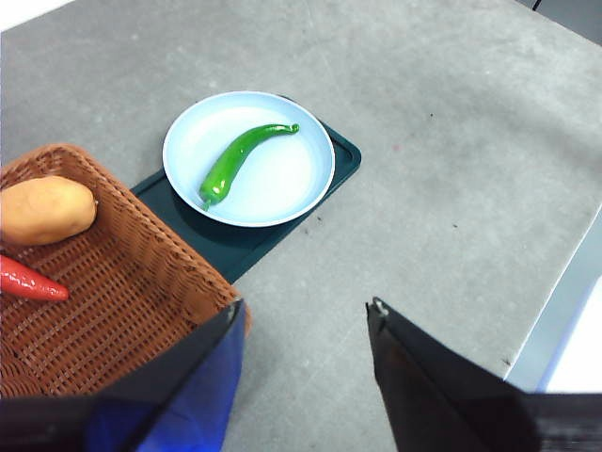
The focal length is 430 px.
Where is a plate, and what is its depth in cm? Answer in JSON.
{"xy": [285, 176], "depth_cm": 52.3}
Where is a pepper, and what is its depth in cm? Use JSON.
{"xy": [216, 185], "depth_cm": 47.6}
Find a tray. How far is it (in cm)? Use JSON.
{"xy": [232, 249], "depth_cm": 46.7}
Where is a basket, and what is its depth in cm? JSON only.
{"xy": [143, 289], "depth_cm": 42.2}
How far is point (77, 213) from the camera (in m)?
0.412
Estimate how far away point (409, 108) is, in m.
0.617
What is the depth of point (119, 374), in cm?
38.0
